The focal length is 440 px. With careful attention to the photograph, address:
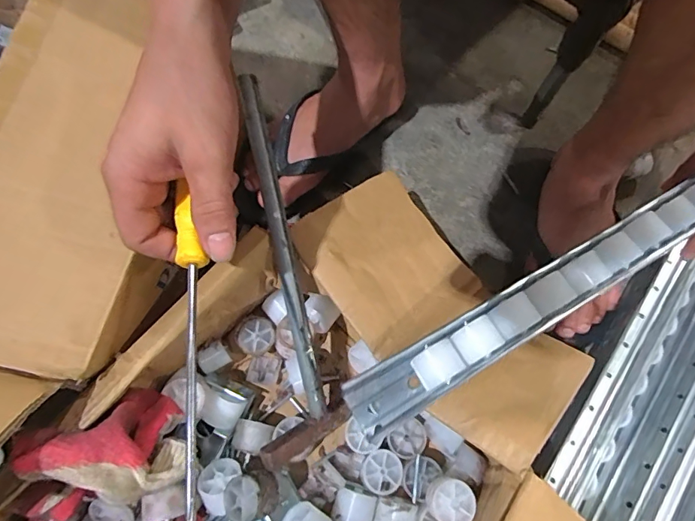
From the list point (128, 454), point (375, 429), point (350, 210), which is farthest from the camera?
point (350, 210)

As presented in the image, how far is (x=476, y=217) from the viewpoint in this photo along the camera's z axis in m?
0.500

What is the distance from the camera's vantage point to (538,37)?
605mm

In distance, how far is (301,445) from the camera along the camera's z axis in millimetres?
368

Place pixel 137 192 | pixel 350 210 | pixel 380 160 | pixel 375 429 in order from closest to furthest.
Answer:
pixel 137 192 < pixel 375 429 < pixel 350 210 < pixel 380 160

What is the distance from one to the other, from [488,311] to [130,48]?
0.363 metres

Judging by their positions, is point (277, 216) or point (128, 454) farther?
point (277, 216)

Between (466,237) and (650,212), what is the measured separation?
17.9cm

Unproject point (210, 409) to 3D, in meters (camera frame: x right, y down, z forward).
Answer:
(-0.117, 0.128, 0.390)

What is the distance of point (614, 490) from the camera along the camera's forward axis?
370 mm

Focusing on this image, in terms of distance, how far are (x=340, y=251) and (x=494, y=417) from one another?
17.5cm

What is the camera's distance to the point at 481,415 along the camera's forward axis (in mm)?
326

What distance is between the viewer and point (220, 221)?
251 mm

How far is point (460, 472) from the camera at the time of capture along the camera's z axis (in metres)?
0.370

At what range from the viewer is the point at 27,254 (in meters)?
0.326

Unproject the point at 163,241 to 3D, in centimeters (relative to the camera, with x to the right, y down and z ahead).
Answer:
(-11.0, -1.2, 26.9)

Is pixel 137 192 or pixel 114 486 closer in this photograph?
pixel 137 192

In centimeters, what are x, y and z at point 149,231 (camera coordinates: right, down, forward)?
(-11.4, -1.7, 26.2)

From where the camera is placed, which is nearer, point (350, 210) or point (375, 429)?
point (375, 429)

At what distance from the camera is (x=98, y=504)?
358mm

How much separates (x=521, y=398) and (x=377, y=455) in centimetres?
13.7

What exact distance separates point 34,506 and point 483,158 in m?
0.530

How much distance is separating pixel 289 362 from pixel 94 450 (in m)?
0.165
